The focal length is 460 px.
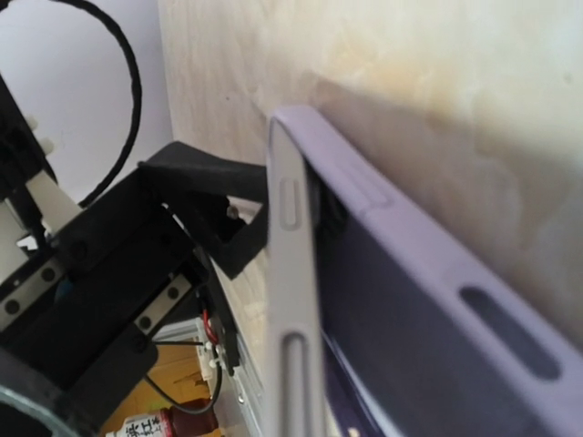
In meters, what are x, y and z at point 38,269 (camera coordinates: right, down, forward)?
(-0.101, 0.021, 0.176)

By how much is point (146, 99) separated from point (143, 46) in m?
0.067

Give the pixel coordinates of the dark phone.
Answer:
(401, 337)

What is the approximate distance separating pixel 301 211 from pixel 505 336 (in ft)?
0.137

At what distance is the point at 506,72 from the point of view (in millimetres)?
63

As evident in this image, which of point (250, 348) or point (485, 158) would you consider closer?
point (485, 158)

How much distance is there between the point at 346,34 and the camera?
10.5 cm

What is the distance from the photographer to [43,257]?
0.180 m

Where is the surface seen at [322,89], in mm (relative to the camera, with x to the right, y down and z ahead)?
(10, -35, 125)

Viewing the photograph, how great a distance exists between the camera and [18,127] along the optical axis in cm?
16.3

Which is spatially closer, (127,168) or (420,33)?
(420,33)

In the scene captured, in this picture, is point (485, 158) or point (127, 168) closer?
point (485, 158)

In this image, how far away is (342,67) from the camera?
0.111m

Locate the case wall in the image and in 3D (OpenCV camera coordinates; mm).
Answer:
(291, 274), at (1, 9, 73)

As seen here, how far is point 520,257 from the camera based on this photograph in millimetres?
68

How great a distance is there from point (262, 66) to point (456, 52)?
10.9cm

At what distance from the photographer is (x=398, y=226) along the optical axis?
78 millimetres

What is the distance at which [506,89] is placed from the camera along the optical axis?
63mm

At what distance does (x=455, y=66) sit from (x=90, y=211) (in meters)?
0.155
